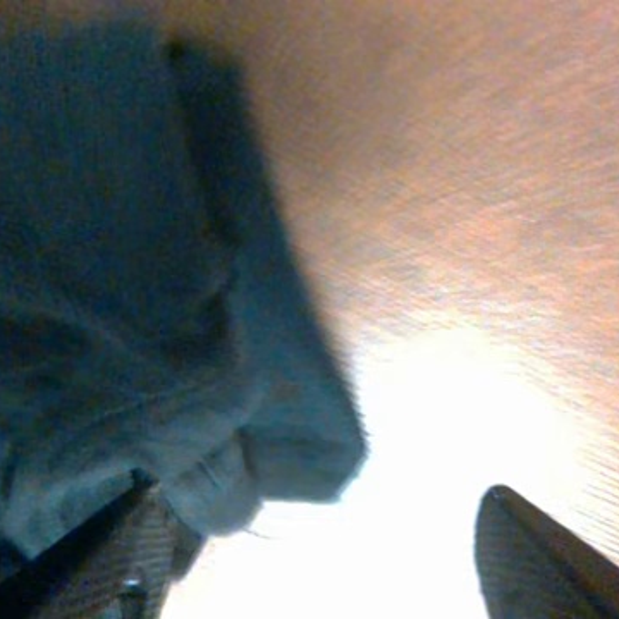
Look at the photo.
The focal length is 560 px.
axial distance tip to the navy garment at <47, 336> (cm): 5.2
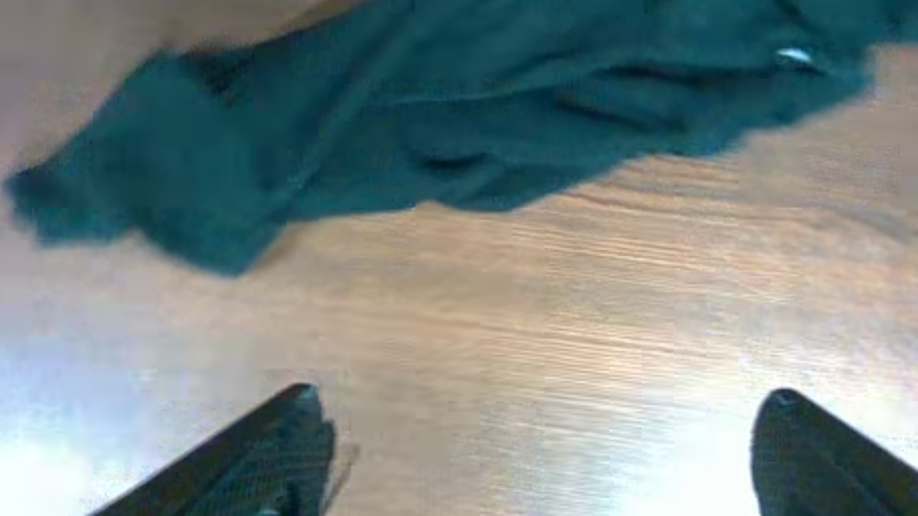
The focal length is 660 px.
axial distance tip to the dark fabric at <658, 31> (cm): 27.1
